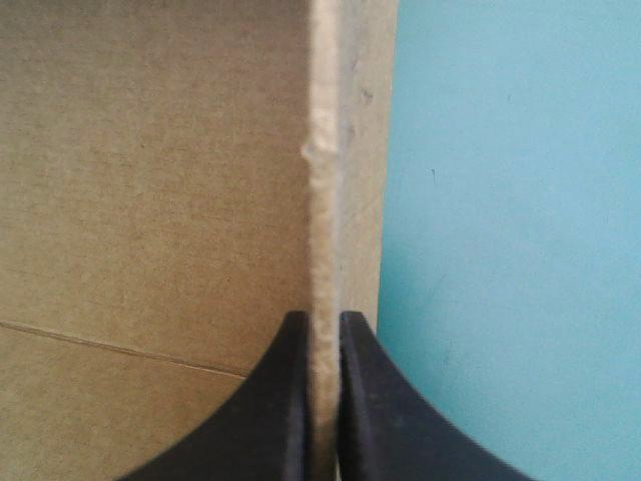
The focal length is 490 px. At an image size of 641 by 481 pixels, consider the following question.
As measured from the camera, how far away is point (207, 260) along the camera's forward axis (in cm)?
19.0

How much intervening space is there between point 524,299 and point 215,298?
25.9cm

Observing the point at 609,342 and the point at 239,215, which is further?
the point at 609,342

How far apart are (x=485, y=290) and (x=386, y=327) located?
0.080 meters

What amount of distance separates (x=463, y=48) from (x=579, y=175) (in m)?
0.145

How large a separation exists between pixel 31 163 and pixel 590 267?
0.355 meters

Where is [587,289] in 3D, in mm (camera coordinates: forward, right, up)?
(358, 192, -52)

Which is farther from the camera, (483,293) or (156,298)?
(483,293)

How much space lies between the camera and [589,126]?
389mm

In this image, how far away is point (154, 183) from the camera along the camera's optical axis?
18.5 cm

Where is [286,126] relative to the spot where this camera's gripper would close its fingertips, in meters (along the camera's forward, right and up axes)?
(0.056, -0.013, 0.065)

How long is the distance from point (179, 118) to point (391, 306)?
253 mm

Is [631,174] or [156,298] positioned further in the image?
[631,174]

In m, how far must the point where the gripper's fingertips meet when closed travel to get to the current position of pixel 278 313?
0.073

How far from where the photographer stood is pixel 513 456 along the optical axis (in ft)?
1.114

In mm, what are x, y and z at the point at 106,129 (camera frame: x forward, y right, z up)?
(182, -78, 32)

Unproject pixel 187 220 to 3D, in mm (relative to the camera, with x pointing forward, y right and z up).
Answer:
(188, -50, -1)

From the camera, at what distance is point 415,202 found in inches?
15.91

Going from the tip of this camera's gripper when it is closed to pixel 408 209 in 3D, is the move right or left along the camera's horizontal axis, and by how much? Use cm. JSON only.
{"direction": "right", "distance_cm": 7.1}

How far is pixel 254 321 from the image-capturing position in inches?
7.64

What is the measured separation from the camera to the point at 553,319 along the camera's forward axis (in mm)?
357

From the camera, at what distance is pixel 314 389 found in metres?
0.099

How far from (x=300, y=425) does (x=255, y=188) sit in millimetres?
120

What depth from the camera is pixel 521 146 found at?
39.7cm

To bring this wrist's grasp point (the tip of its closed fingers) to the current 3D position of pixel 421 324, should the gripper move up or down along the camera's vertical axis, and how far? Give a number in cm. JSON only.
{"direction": "down", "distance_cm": 4.9}
